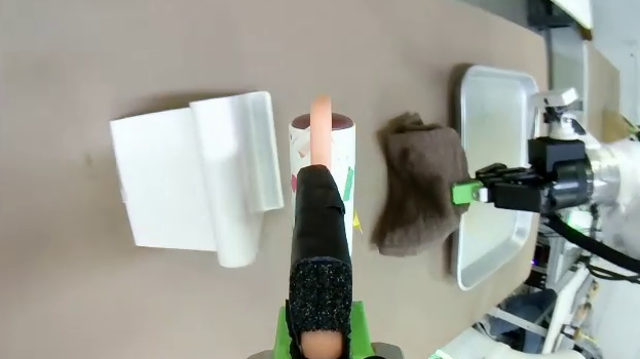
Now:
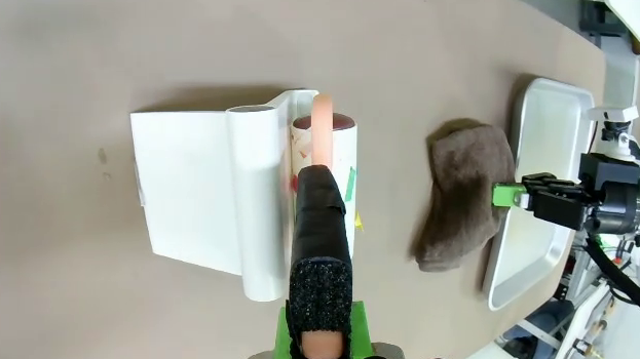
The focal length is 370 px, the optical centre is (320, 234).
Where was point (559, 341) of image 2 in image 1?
[545, 328]
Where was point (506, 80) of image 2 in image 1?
[445, 71]
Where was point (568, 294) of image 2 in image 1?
[548, 282]
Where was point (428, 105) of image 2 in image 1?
[371, 99]
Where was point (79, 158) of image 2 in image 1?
[68, 164]
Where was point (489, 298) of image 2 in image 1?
[458, 279]
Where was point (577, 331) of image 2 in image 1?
[563, 317]
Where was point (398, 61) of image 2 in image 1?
[338, 62]
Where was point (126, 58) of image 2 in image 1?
[105, 76]
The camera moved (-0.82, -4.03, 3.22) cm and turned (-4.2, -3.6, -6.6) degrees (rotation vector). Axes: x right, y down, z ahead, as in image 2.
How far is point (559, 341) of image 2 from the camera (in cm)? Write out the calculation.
In image 1: (545, 328)
Lens distortion: too large to triangulate
Depth by eye ≈ 179.4 cm
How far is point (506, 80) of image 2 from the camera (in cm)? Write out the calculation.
In image 1: (445, 71)
Lens distortion: too large to triangulate
Depth by eye ≈ 39.4 cm
